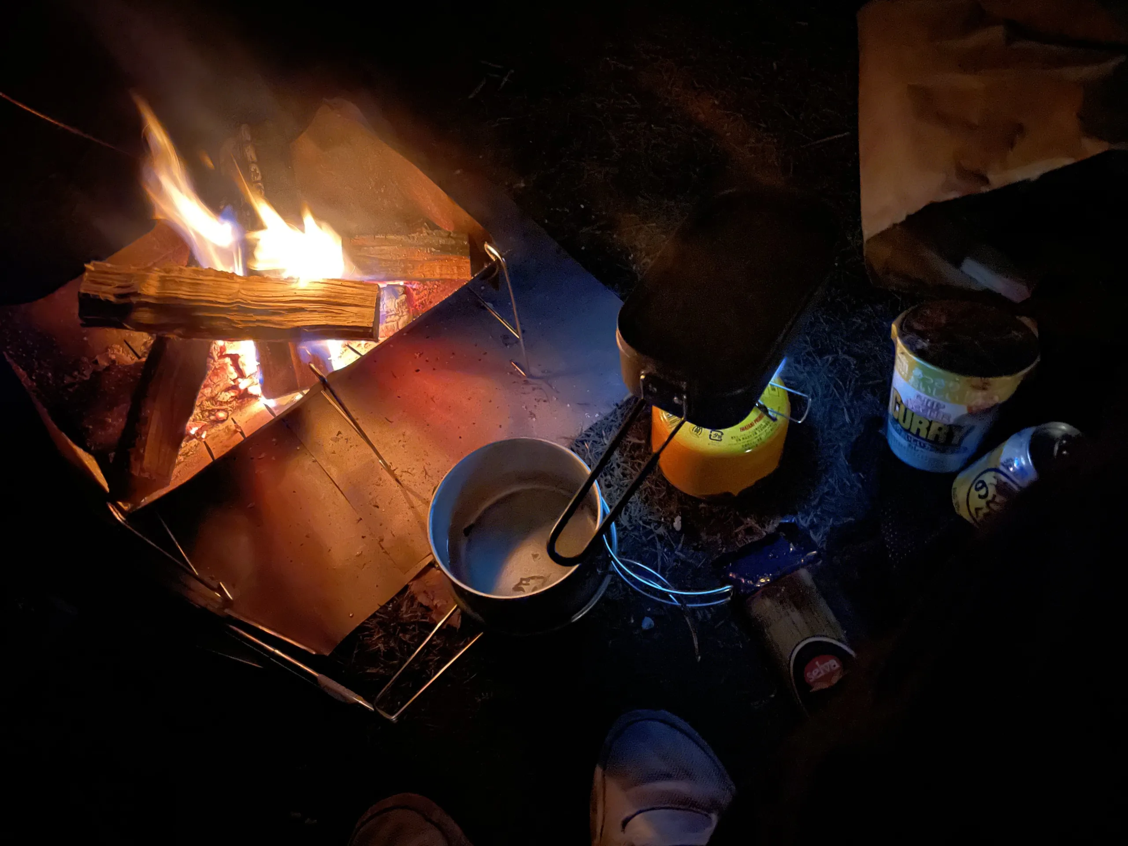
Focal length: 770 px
Prompt: Does a 6 cm opening suffice to grasp the stainless steel pot @ (516, 535) across its width? Write 1 for yes and 0 for no.
Response: 0

Prompt: Which of the two, the burning firewood @ (226, 305) or the small can with red logo @ (792, 614), is bigger when measured along its longest axis?
Response: The burning firewood

Prompt: What gripper opening do I need for the small can with red logo @ (792, 614)?
Response: 5.8 cm

Prompt: Along its longest axis, how long is the orange gas canister @ (723, 448)?
Response: 10.3 cm

Prompt: Which of the beer can @ (1008, 469) and the burning firewood @ (226, 305) is at the greater distance from the camera?
Response: The burning firewood

